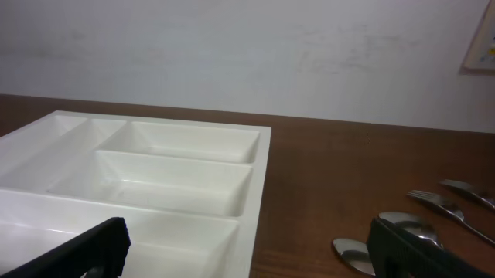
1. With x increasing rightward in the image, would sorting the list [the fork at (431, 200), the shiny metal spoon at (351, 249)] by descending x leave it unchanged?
Yes
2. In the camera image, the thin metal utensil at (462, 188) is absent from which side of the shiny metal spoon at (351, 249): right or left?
Left
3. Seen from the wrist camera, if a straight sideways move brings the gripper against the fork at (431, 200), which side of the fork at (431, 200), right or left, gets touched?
Left
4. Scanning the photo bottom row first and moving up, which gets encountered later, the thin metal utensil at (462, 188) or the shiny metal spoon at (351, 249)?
The thin metal utensil
